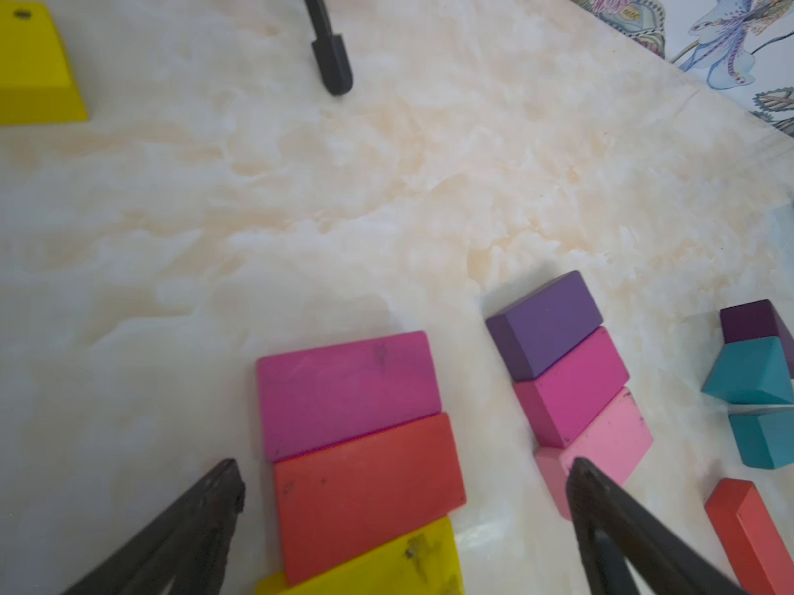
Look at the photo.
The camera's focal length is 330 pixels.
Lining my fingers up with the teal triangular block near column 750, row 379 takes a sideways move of 0.21 metres to the right.
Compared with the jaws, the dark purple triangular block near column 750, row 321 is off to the right.
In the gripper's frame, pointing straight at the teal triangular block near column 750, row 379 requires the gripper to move down.
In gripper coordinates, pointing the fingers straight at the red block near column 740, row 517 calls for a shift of 0.17 metres to the right and 0.09 metres down.
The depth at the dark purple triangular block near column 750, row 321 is 0.24 metres.
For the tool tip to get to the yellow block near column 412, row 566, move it 0.00 metres to the right, 0.03 metres down and 0.01 metres back.
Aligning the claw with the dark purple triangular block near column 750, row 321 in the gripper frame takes 0.24 metres to the right and 0.04 metres down.
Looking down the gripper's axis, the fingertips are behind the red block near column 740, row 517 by 0.04 metres.
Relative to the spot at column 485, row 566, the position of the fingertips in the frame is higher.
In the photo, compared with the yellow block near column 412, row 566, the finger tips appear higher.
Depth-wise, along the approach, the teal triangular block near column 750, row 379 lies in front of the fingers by 0.10 metres.
